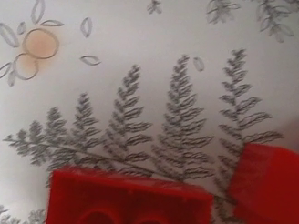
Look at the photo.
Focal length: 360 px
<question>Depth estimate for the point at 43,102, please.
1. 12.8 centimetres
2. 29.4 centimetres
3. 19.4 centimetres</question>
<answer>1</answer>
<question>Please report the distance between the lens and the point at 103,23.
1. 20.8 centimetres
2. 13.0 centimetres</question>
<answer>2</answer>
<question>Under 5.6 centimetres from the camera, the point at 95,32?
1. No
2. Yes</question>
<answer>1</answer>
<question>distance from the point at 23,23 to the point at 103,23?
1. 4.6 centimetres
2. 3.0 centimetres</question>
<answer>2</answer>
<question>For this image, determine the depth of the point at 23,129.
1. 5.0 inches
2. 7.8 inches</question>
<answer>1</answer>
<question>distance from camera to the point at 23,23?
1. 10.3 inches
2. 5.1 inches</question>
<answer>2</answer>
